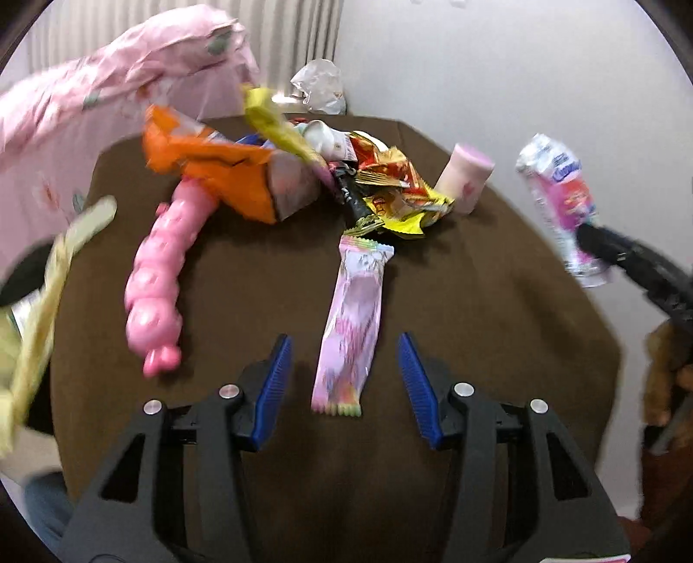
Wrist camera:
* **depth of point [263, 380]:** 8.2 centimeters
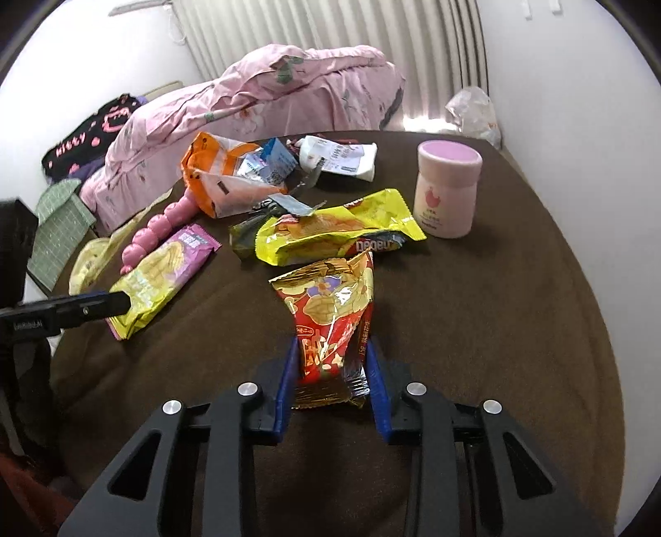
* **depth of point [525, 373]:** 10.6 centimeters
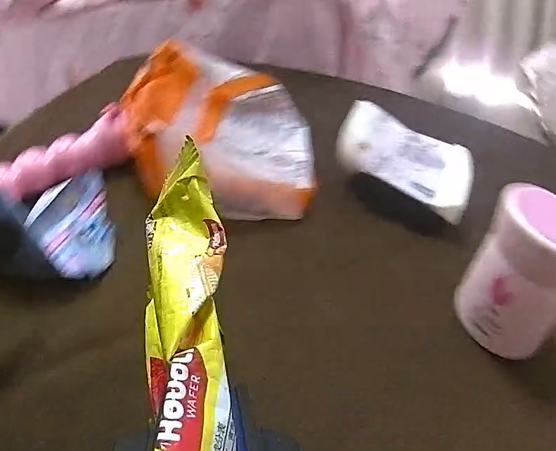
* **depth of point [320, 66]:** 51.4 centimeters
